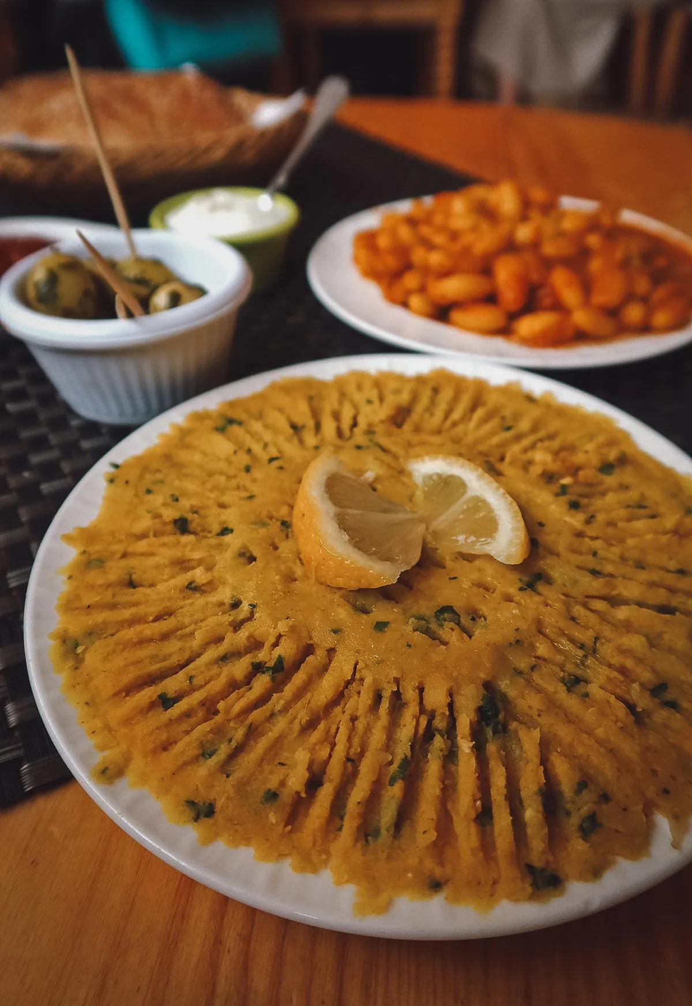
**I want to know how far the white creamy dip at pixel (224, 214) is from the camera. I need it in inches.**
About 19.3 inches

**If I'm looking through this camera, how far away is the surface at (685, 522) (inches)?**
About 13.4 inches

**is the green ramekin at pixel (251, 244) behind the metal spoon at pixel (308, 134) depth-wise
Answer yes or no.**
No

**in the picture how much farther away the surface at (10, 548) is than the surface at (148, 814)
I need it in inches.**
About 3.5 inches

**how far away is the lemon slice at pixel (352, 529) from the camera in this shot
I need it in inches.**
About 12.4 inches

